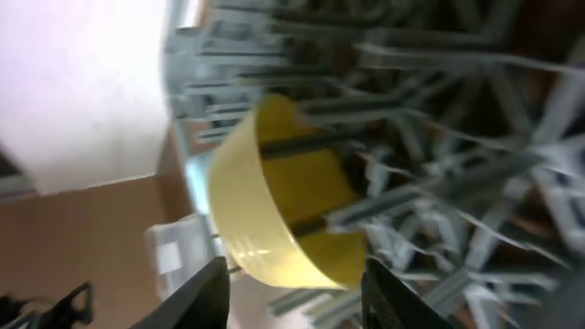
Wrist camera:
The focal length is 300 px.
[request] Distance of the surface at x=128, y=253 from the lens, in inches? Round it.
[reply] 44 in
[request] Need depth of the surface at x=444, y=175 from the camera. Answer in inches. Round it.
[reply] 7 in
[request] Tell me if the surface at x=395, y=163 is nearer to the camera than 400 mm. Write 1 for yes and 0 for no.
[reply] 1
